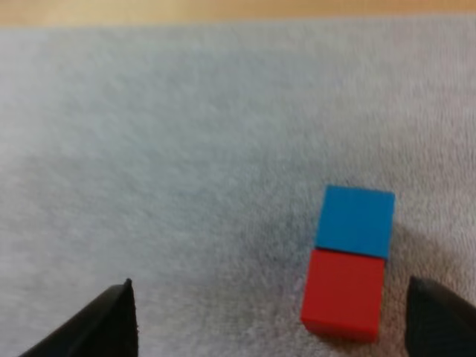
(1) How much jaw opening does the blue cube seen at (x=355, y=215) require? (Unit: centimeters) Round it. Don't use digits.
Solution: four centimetres
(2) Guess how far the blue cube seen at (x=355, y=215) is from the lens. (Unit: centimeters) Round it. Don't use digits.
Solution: twenty-six centimetres
